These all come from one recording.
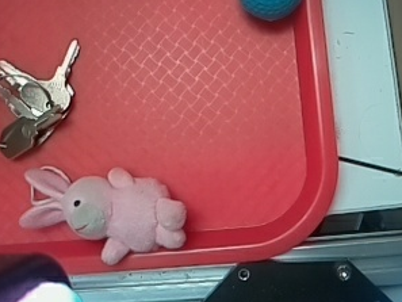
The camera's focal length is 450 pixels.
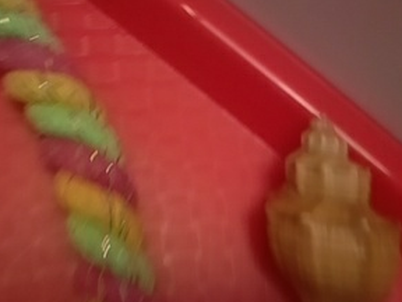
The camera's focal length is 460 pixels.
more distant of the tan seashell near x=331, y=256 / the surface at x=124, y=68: The surface at x=124, y=68.
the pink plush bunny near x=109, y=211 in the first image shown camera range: 27.1 cm.
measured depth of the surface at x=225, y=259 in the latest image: 12.4 cm.
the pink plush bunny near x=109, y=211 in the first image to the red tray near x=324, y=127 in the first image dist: 14.0 cm.
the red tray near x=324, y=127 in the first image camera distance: 27.5 cm.
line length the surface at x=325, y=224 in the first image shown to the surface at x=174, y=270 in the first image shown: 10.1 cm.
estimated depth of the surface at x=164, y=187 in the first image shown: 27.8 cm.
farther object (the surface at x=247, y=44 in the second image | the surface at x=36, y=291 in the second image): The surface at x=247, y=44 in the second image.
